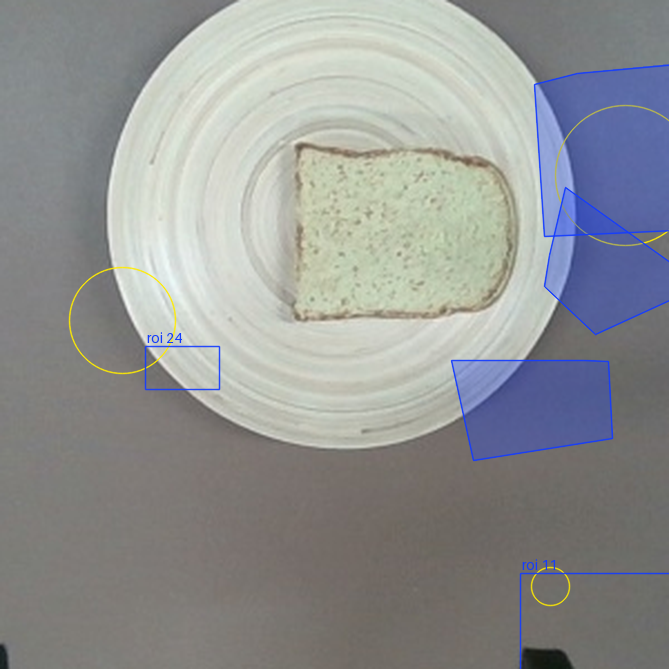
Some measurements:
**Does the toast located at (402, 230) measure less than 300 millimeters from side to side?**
Yes

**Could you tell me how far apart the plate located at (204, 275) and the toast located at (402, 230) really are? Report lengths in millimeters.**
138 millimeters

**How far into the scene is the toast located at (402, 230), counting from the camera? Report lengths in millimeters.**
573 millimeters

